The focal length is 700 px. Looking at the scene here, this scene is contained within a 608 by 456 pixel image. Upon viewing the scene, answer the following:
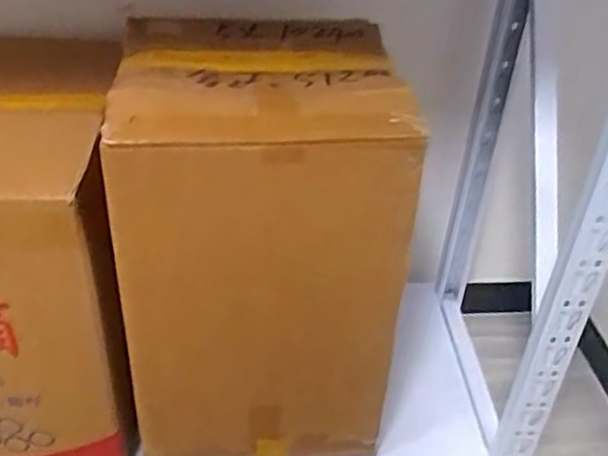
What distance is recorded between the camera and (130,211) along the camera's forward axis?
27.16 inches

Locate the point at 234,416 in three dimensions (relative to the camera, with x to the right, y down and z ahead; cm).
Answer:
(-8.7, 23.7, 88.6)

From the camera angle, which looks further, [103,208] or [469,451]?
[469,451]

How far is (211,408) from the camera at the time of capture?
87.4cm

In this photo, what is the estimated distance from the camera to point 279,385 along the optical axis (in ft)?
2.814

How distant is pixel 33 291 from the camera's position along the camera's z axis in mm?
739

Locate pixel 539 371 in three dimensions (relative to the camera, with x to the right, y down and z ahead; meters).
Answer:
(0.293, 0.178, 0.868)

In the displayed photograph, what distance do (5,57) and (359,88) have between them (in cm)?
51.0

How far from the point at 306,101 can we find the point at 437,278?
743mm

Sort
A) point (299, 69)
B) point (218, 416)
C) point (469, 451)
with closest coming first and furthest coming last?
point (299, 69) < point (218, 416) < point (469, 451)

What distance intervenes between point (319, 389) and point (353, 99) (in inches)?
14.48

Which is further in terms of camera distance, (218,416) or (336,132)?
(218,416)

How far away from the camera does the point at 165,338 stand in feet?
2.642

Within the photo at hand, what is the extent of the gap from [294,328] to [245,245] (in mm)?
133

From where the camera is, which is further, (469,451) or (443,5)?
(469,451)

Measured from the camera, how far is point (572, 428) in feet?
3.977

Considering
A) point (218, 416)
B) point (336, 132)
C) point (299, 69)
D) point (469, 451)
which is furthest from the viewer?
point (469, 451)

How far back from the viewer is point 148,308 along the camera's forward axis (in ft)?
2.547

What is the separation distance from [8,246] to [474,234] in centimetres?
79.0

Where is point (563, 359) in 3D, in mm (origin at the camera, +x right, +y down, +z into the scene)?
(315, 160, 848)

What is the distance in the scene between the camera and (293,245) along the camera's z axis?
0.738 meters

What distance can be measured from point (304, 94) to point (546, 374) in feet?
1.543

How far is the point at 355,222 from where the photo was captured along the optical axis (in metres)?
0.717
